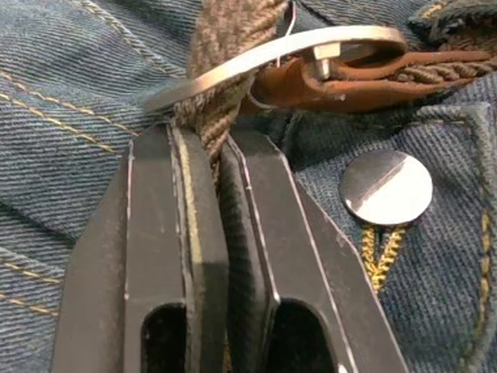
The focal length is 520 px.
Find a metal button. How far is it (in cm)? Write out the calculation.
Position in the image: (386, 187)
Edges: (339, 187), (432, 187)
Apparent size = 432 − 339 = 93 px
True size ≈ 1.6 cm
Distance from the camera = focal length × true size ÷ apparent size = 520 × 1.6 ÷ 93 = 8.9 cm
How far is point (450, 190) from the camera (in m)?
0.088
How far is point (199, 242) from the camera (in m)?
0.064
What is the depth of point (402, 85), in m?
0.099
